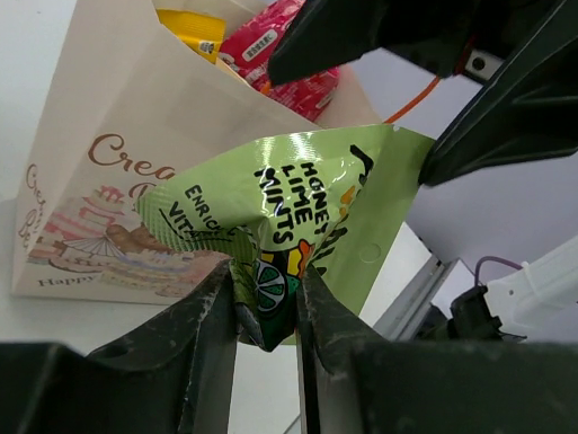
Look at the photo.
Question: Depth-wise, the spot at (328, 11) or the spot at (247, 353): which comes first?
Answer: spot at (328, 11)

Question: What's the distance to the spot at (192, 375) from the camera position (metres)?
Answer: 0.079

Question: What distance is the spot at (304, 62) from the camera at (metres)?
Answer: 0.188

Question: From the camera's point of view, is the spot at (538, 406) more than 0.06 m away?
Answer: nope

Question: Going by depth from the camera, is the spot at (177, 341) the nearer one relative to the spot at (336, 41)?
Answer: yep

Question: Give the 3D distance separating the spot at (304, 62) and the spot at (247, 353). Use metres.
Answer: 0.362

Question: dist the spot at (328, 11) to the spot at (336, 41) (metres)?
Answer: 0.016

